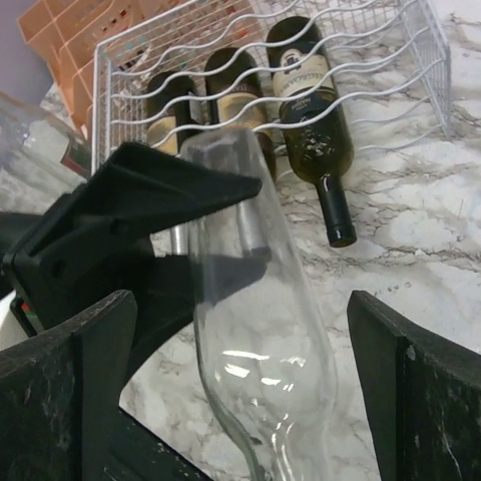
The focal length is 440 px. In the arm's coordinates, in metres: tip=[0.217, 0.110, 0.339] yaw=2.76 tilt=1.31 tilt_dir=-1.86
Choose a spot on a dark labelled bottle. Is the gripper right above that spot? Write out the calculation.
Dark labelled bottle: at (225, 107)
Spot straight below the gripper: (371, 387)
Offset right in the picture ≈ -0.124 m
Offset up in the picture ≈ 0.317 m
Picture right, in the arm's axes = (cos(yaw), sin(yaw)) = (cos(2.76), sin(2.76)) = (-0.928, 0.372)
Picture up, in the arm's axes = (-sin(yaw), cos(yaw)) = (-0.372, -0.928)
Move = offset right × picture right + offset up × picture up = -0.124 × (-0.928, 0.372) + 0.317 × (-0.372, -0.928) = (-0.003, -0.340) m
Target = tip + move = (0.217, 0.110) + (-0.003, -0.340) = (0.214, -0.230) m
Distance to move = √((-0.003)² + (-0.340)²) = 0.340 m
Lined up (within 0.02 m)? 0.340 ≥ 0.02, so no
